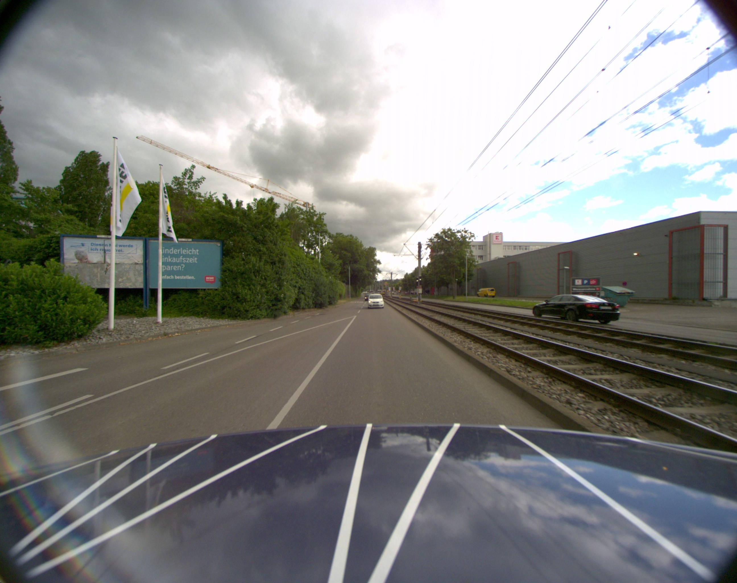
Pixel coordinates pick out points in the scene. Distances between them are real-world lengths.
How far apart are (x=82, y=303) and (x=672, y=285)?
152 feet

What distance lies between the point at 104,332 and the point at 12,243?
1079 cm

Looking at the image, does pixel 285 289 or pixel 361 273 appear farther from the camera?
pixel 361 273

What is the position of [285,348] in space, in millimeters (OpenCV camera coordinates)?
(-2687, 1723, 8263)

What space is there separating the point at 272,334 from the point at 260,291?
183 inches

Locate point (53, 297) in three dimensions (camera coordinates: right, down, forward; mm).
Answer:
(-8489, 96, 6954)

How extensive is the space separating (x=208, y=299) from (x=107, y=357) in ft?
24.0

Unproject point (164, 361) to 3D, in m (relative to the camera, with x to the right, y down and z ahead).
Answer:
(-5.47, 1.77, 6.88)

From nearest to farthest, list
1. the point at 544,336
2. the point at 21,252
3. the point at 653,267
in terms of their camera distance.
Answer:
the point at 544,336
the point at 21,252
the point at 653,267

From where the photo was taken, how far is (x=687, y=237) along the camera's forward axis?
27.0 metres

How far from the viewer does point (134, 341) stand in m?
8.77

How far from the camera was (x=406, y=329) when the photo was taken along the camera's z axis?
37.0ft

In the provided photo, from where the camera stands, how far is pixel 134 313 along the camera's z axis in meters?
14.3

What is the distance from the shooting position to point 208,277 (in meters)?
14.7

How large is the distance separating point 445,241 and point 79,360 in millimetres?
53227

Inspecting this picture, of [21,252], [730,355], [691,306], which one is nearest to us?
[730,355]

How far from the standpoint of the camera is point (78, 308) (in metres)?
7.49

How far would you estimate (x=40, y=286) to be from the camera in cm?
670

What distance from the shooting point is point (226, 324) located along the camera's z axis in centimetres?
1345

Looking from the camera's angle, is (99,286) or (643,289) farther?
(643,289)

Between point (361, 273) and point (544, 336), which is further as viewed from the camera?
point (361, 273)

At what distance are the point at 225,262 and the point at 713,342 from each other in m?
20.2

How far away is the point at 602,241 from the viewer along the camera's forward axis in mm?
36386
